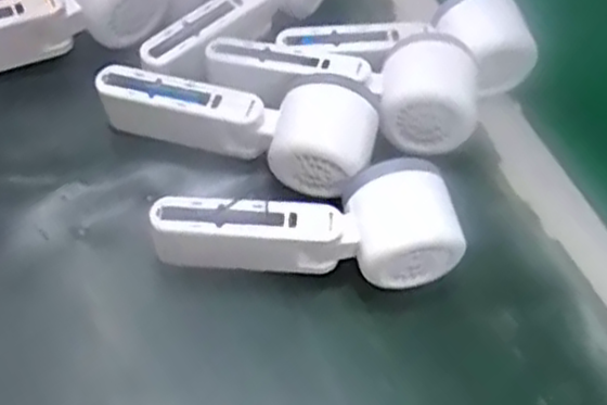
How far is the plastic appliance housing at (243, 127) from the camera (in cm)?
46.0
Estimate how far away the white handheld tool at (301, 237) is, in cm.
43.1
